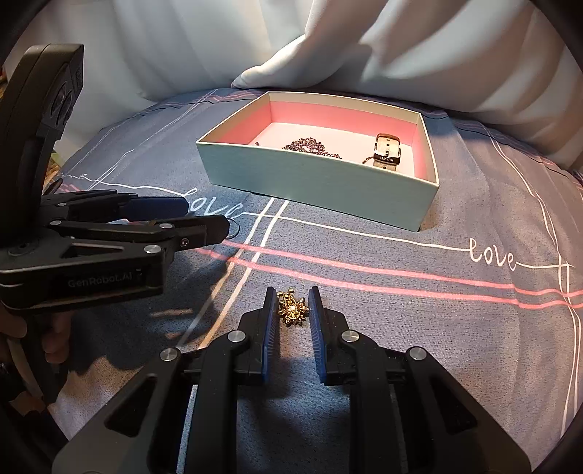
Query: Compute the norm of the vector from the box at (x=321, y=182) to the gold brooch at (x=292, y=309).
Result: distance from the box at (x=321, y=182) to the gold brooch at (x=292, y=309) is roughly 93 millimeters
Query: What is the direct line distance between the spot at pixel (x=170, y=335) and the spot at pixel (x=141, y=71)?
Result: Straight-line distance, the spot at pixel (x=170, y=335) to the spot at pixel (x=141, y=71): 683 millimeters.
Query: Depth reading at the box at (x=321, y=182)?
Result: The box at (x=321, y=182) sits 163 millimeters from the camera.
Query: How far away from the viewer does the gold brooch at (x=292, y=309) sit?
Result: The gold brooch at (x=292, y=309) sits 123 millimeters from the camera.
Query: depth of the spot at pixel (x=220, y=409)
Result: The distance from the camera to the spot at pixel (x=220, y=409) comes out to 43 millimeters.
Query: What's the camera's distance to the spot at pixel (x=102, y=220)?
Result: The camera sees the spot at pixel (x=102, y=220) at a depth of 117 millimeters.
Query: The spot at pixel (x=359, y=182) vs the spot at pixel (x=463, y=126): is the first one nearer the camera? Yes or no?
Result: yes
